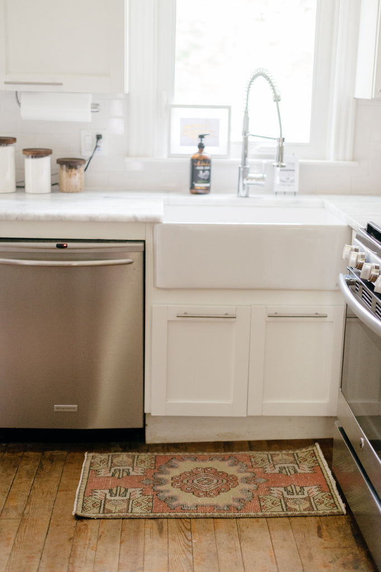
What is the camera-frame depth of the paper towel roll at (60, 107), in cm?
281.1
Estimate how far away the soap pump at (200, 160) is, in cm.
294.5
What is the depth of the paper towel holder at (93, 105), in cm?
298.2
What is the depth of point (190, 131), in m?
3.049
